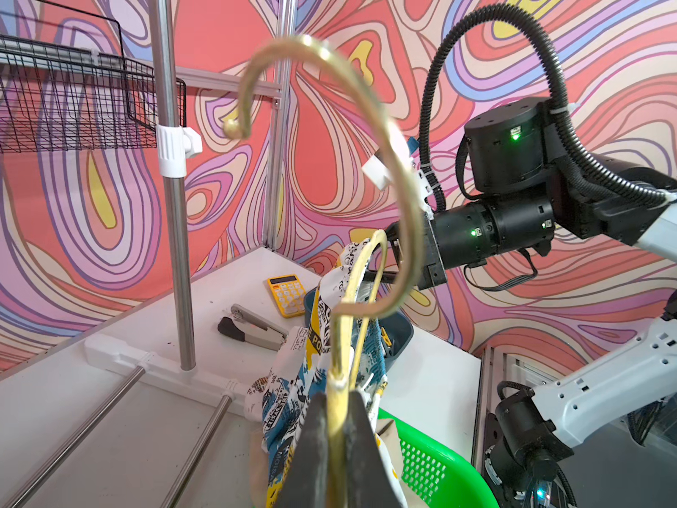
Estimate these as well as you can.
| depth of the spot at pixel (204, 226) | 754 millimetres |
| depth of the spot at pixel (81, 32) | 421 millimetres |
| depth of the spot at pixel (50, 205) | 458 millimetres |
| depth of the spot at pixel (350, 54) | 677 millimetres |
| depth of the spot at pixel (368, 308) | 79 millimetres |
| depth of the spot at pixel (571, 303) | 629 millimetres |
